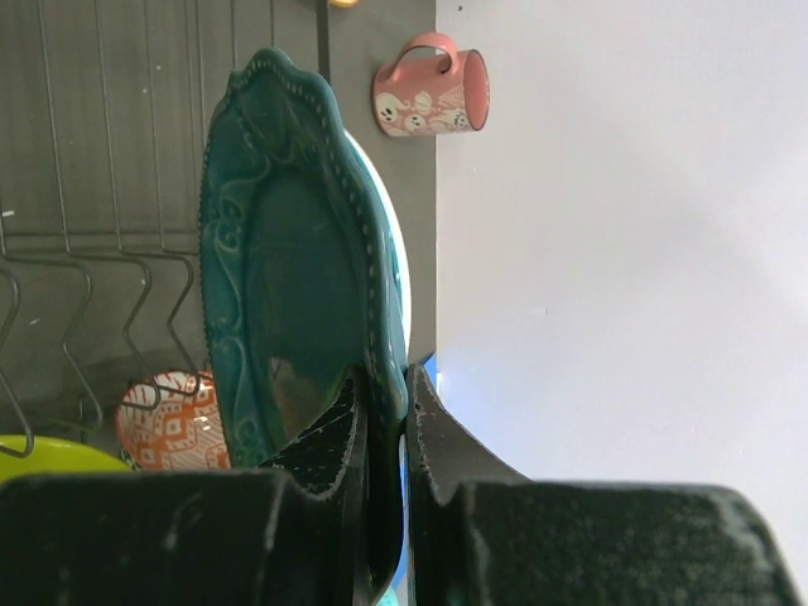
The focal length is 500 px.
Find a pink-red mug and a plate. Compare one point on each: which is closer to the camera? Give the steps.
Pink-red mug: at (433, 95), depth: about 54.1 cm
Plate: at (301, 299), depth: about 19.3 cm
Comparison: 19.3 < 54.1
Closer to the camera: plate
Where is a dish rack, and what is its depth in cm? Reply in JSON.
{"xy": [114, 85], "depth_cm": 31.3}
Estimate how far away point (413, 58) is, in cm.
55.3
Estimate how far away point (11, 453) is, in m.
0.247
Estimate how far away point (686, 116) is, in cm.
60.9
